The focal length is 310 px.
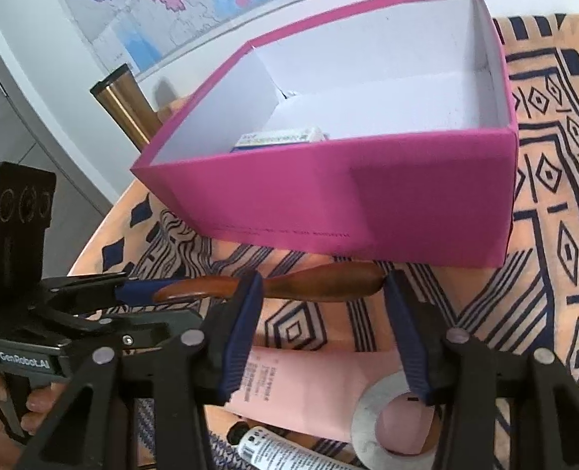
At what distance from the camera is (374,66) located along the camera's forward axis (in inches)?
12.29

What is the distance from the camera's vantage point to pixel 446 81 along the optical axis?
0.268 m

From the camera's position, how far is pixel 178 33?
1.430ft

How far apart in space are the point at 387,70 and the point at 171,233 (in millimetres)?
309

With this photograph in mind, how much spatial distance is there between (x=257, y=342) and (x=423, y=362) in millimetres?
159

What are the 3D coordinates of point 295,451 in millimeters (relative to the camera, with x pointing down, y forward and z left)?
(115, 135, 0)

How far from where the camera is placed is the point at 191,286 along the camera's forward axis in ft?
0.568

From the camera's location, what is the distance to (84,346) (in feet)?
0.348

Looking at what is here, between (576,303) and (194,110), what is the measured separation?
36.6 centimetres

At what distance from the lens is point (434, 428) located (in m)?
0.123

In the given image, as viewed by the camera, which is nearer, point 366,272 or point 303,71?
point 366,272

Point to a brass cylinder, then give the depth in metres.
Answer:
(125, 106), 0.452 metres

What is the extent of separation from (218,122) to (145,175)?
126mm

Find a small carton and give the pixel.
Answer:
[278,138]

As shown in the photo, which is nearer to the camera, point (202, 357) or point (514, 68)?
point (202, 357)

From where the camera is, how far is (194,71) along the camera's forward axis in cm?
50.0

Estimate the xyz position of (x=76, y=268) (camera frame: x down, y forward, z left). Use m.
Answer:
(0.069, 0.449, 0.376)

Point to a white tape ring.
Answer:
[392,428]

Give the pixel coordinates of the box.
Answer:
(359, 196)

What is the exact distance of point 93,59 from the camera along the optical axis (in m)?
0.591

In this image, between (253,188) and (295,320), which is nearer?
(253,188)
